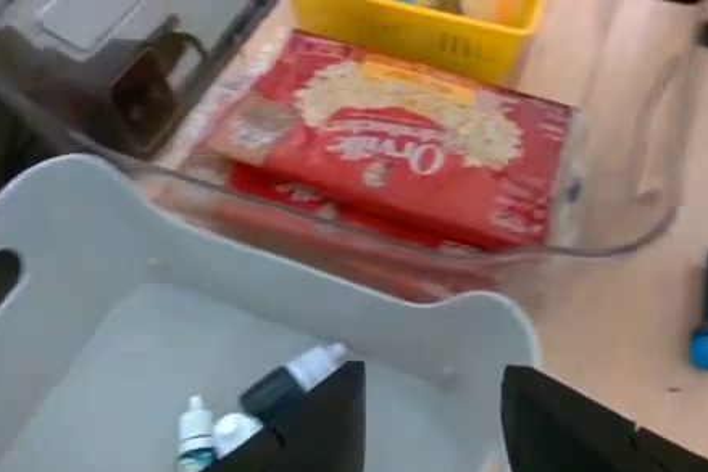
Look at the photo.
Q: Is the white bin at (150, 314) less than 40 centimetres from the gripper's fingertips?
A: Yes
Q: How does the arm need to move the fingertips, in the gripper frame, to reach the yellow basket at (470, 47)? Answer in a sentence.
A: It's 3.8 centimetres right, 8.2 centimetres up and 22.2 centimetres forward.
Q: How much further along its pointing direction must the tool tip go to reach the level of the red popcorn packet at (431, 147)? Tell me briefly.
A: 15.4 centimetres more.
Q: In the gripper frame, how far must I translate up or down so I'm aligned with the red popcorn packet at (431, 147)? Answer in a sentence.
A: Offset is 3.3 centimetres up.
